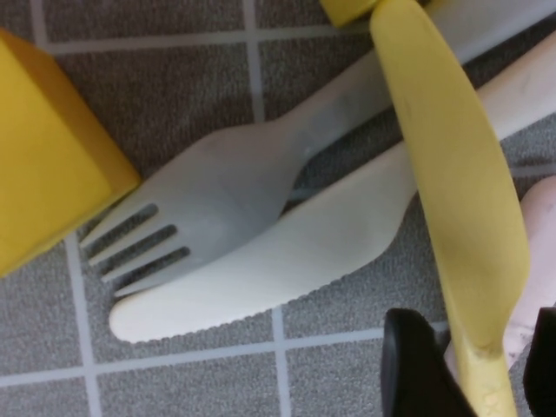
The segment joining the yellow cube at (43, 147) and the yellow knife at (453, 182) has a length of 9 centimeters.
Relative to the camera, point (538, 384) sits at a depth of 11 centimeters.
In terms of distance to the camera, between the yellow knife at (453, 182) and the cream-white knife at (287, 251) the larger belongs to the cream-white knife.
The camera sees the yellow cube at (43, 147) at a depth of 10 centimeters.
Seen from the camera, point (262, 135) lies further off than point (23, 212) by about 3 centimeters.
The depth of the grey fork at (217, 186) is 14 centimeters.
